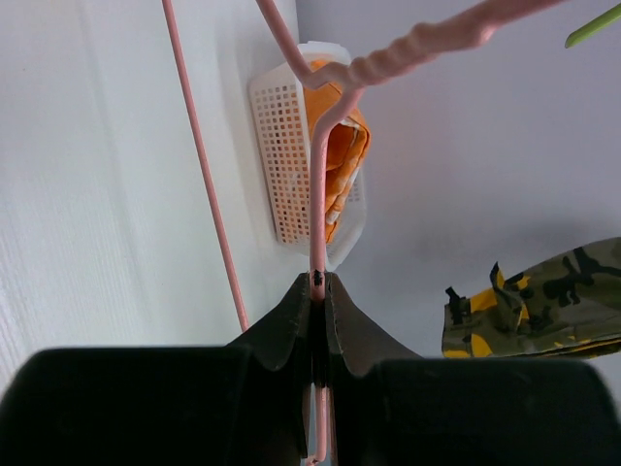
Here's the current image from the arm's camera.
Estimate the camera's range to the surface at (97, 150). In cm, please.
34.5 centimetres
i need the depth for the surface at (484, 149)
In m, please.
0.721 metres
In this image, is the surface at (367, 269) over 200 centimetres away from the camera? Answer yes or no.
no
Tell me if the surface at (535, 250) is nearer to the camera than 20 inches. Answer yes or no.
no
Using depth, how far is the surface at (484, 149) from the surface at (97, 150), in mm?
651 millimetres
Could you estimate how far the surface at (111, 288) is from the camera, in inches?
14.1 inches
